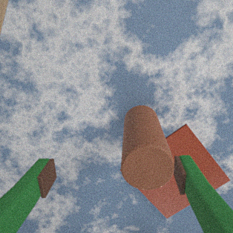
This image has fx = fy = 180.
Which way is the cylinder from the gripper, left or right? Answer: right
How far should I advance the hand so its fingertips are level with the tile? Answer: 9.9 cm
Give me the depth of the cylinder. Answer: 12.2 cm
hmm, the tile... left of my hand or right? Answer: right
